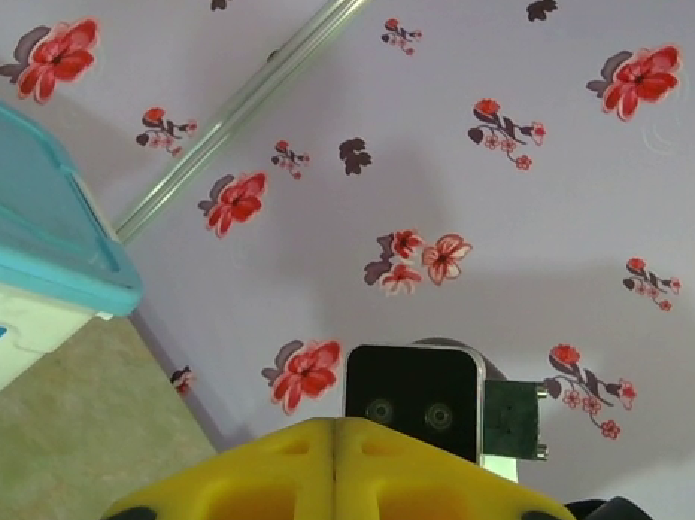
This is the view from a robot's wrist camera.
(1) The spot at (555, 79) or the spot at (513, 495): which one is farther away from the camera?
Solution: The spot at (555, 79)
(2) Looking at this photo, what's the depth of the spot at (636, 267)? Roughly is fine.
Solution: 718mm
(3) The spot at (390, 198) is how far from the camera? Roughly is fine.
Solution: 818mm
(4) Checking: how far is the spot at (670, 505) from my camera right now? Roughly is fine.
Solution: 662mm
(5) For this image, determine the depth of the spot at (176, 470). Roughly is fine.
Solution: 644mm
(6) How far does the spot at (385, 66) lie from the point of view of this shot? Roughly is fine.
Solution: 855mm
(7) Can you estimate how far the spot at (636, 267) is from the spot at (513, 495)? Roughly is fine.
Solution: 729mm
